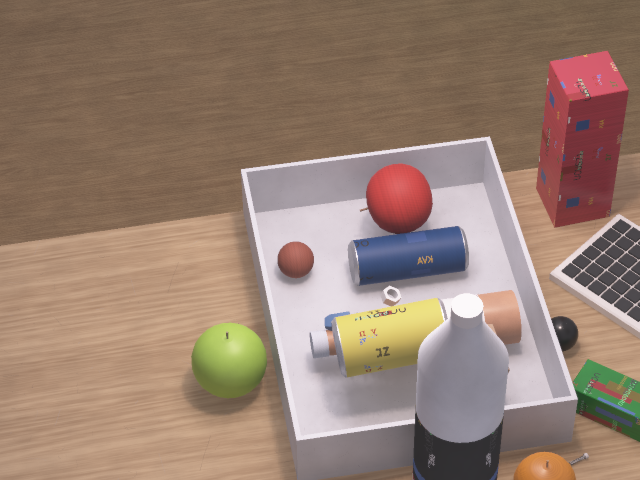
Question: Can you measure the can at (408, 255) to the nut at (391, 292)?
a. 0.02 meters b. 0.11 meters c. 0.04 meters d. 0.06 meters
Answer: d. 0.06 meters

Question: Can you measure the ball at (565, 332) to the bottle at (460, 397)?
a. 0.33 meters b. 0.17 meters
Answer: a. 0.33 meters

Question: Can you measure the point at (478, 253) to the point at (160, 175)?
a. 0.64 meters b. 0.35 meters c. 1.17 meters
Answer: c. 1.17 meters

